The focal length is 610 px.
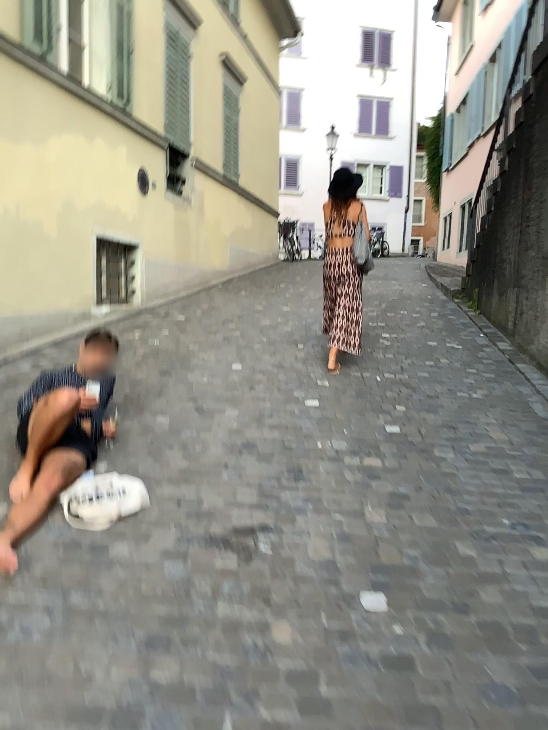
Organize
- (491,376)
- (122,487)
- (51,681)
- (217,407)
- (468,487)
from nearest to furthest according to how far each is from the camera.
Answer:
1. (51,681)
2. (122,487)
3. (468,487)
4. (217,407)
5. (491,376)

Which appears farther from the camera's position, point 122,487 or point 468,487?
point 468,487

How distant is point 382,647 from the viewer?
6.29ft

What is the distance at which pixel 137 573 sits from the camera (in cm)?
220

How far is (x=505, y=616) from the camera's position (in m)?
2.11

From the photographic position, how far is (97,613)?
2.02 metres

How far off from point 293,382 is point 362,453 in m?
1.27

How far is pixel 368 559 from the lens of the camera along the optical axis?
2400mm

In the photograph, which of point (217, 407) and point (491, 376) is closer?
point (217, 407)

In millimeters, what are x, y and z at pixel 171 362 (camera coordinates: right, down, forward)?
(-804, 41, 4801)

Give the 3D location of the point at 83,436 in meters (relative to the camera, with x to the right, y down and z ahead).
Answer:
(-0.88, 0.37, 2.82)

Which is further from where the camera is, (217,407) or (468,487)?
(217,407)

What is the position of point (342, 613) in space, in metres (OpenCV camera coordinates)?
(0.24, 0.88, 2.08)

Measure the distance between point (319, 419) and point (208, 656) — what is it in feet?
7.41

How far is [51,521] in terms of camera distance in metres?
2.60

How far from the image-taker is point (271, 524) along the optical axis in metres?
2.58

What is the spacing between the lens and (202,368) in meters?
4.74

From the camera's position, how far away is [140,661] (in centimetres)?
181

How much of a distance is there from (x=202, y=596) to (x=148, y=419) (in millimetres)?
1925

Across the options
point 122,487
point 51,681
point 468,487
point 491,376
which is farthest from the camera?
point 491,376

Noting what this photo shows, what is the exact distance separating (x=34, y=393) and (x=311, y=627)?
181 cm

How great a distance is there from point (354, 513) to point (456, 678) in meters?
0.99

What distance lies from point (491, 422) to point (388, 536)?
5.81 ft
